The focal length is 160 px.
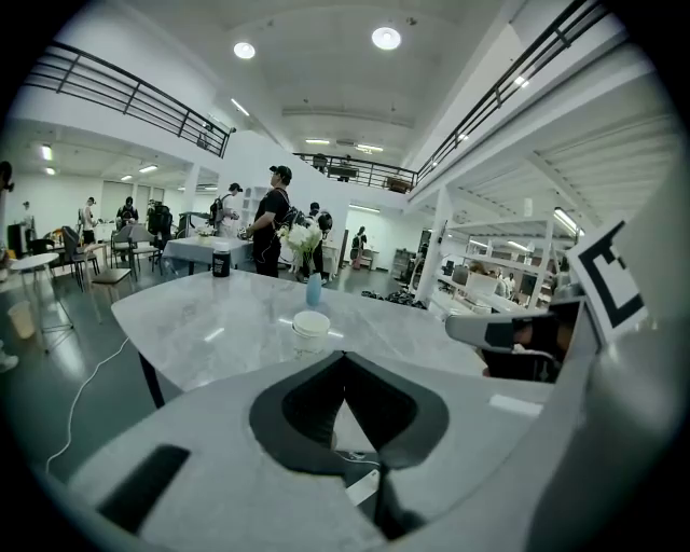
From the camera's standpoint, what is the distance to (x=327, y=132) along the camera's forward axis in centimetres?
562.5

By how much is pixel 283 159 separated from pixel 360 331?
4.496 metres

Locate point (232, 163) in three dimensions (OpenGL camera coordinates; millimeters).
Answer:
(-3053, 2939, -3418)

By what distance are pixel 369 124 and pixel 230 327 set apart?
24.144ft

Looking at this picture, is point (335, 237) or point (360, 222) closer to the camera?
point (335, 237)

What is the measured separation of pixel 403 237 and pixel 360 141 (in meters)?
4.636

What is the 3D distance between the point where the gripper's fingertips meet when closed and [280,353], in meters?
0.300

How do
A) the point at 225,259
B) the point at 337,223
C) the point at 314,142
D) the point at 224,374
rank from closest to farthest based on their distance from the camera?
the point at 224,374 → the point at 225,259 → the point at 337,223 → the point at 314,142

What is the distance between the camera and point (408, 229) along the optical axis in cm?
563.9

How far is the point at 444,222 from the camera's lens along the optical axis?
104.94 inches

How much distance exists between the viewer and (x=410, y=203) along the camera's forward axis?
4.812 m

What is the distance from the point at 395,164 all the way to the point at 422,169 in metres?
2.375

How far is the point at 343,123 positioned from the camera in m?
5.025

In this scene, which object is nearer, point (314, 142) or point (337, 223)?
point (337, 223)

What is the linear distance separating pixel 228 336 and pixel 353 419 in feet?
1.078

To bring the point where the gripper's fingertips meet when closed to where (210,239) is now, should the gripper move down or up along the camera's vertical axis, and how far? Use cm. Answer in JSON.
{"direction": "up", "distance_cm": 36.6}

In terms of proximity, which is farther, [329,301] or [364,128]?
[364,128]

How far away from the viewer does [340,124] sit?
5103 mm

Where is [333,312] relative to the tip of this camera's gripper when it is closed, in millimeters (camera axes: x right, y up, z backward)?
(-50, -97, -481)

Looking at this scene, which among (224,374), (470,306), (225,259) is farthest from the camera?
(470,306)

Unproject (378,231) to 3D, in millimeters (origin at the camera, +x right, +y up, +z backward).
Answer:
(1221, 1454, -5716)

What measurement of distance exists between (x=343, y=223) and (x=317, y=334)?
12.331 feet

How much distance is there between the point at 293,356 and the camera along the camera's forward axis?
1.088ft

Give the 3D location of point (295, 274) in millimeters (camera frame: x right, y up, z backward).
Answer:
(-1070, -62, -3472)

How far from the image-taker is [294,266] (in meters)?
3.659

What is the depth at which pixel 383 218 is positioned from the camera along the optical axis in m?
5.640

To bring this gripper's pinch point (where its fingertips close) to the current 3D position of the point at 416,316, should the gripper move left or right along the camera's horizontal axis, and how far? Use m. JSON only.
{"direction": "right", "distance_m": 0.316}
